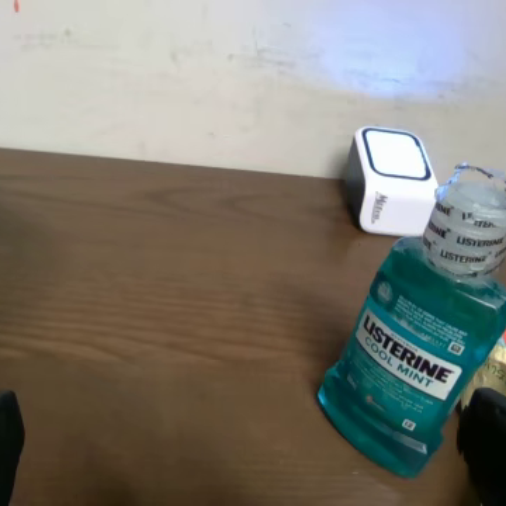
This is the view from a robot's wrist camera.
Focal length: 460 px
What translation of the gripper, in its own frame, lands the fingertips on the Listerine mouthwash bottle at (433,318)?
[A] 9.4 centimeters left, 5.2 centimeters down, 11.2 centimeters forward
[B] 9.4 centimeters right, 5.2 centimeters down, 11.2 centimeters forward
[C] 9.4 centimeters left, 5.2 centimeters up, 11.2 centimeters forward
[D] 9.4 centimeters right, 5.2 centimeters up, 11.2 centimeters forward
B

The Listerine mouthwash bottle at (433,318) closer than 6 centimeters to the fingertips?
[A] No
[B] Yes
A

